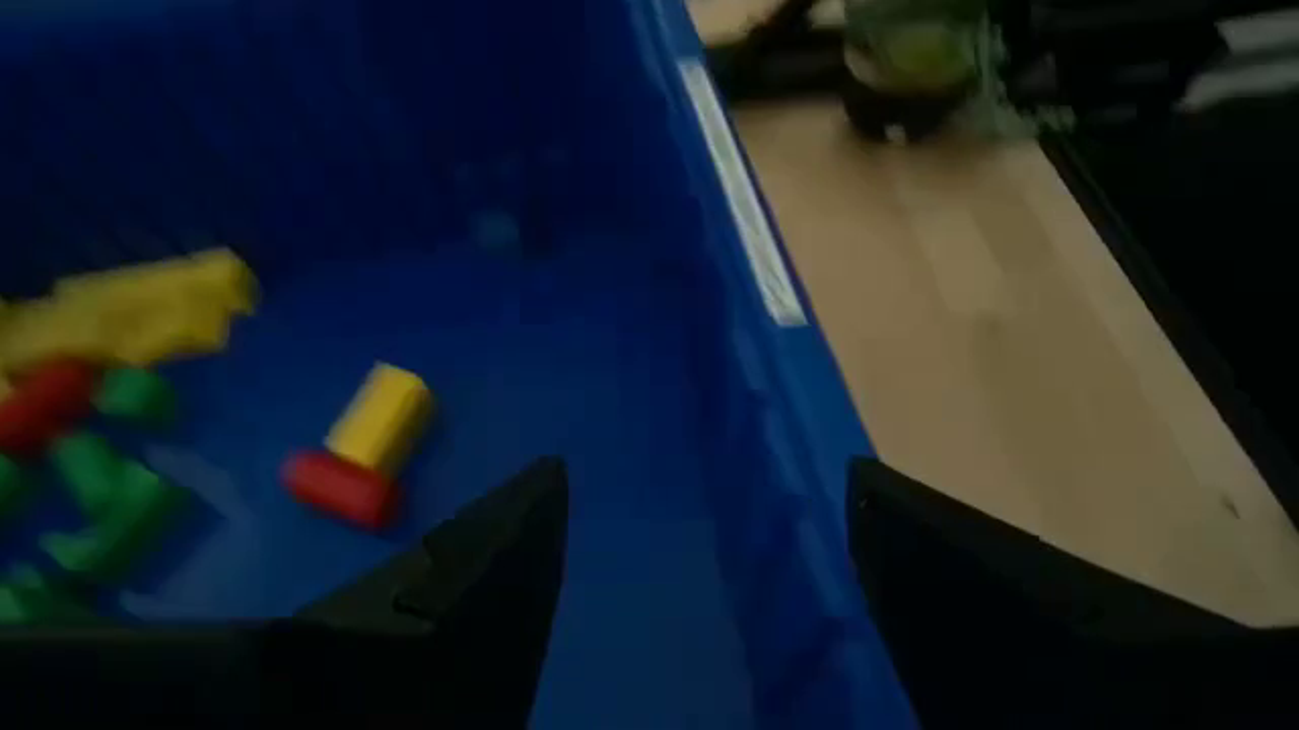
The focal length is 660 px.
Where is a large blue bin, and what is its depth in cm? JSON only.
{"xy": [457, 163], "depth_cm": 41.5}
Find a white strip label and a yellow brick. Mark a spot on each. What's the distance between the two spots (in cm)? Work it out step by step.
White strip label: at (737, 183), depth ≈ 21.6 cm
Yellow brick: at (376, 428), depth ≈ 39.0 cm
Gap in the image plane ≈ 21.6 cm
Depth gap = 39.0 − 21.6 = 17.4 cm
Total distance = √(gap in the image plane² + depth gap²) = √(21.6² + 17.4²) = 27.7 cm
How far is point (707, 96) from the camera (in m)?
0.240
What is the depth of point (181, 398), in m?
0.443
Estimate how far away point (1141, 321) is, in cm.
41.2
